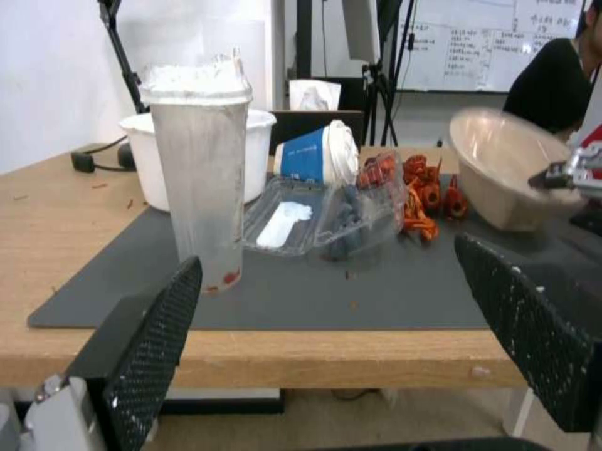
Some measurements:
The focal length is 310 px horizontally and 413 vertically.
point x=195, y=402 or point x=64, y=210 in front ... Point x=64, y=210
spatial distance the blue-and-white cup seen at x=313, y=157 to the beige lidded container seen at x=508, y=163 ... 288 millimetres
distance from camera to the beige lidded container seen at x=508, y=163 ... 440 millimetres
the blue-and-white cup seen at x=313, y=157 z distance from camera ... 503 millimetres
